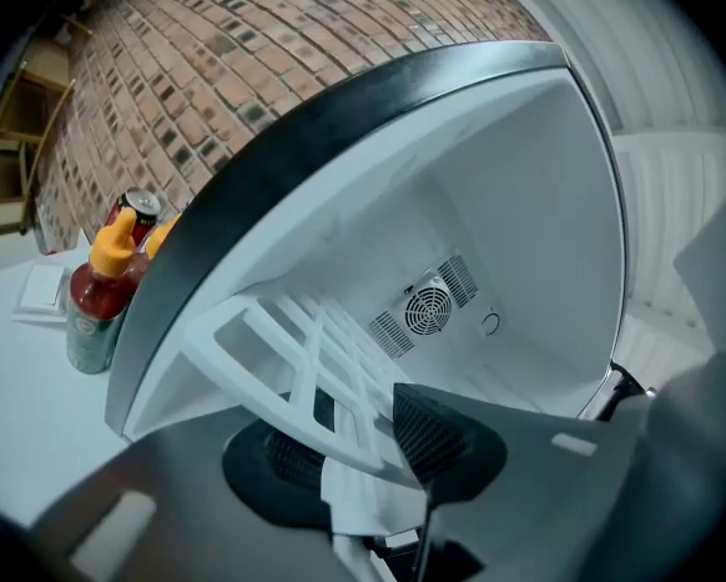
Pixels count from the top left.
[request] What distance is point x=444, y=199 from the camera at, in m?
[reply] 0.253 meters
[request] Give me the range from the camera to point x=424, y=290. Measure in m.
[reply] 0.284 meters
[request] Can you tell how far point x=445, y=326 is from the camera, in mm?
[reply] 309 millimeters
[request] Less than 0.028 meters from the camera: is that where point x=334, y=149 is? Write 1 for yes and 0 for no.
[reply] 0
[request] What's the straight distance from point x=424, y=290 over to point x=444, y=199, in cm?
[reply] 14.1 centimeters
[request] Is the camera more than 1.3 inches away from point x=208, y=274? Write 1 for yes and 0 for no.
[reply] 1
